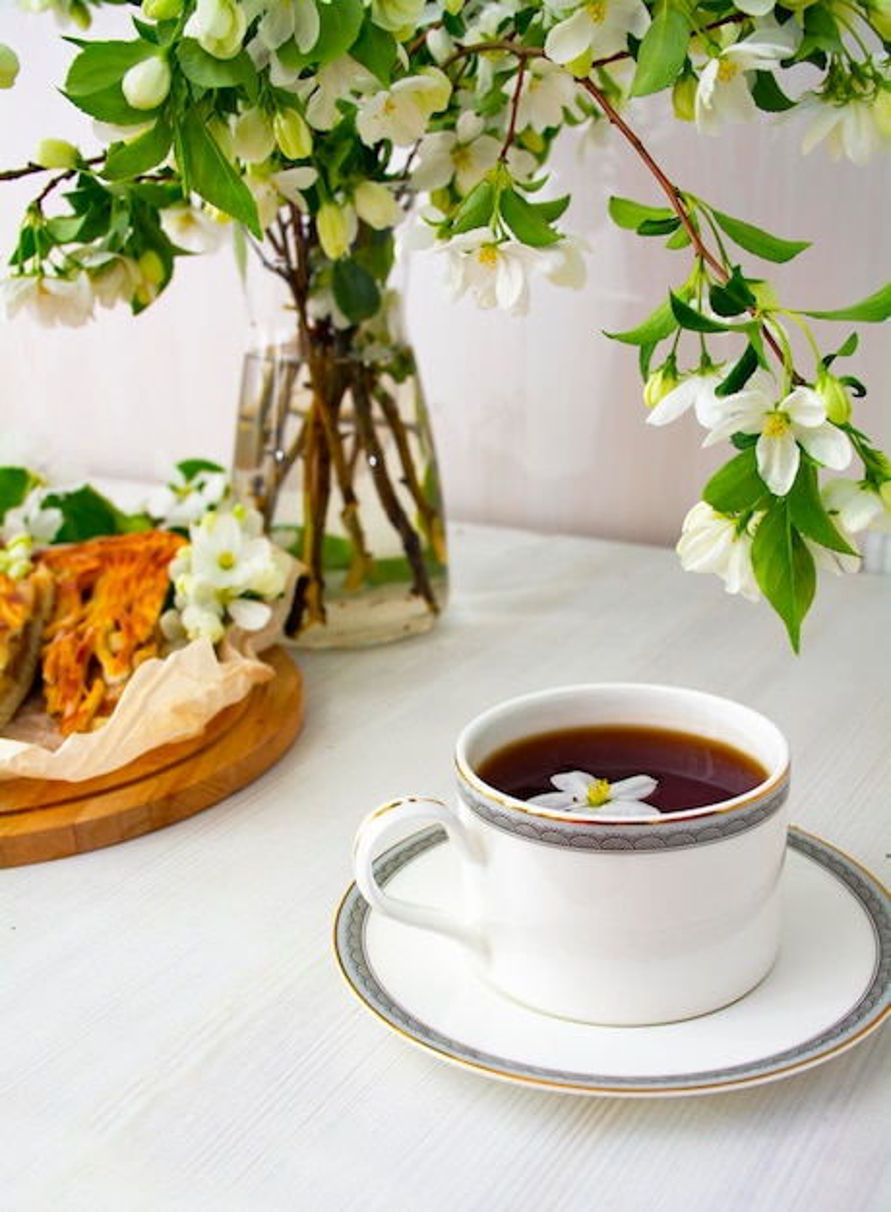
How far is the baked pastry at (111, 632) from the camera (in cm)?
77.9
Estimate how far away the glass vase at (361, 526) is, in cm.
83.6
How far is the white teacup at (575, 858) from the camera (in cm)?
45.6
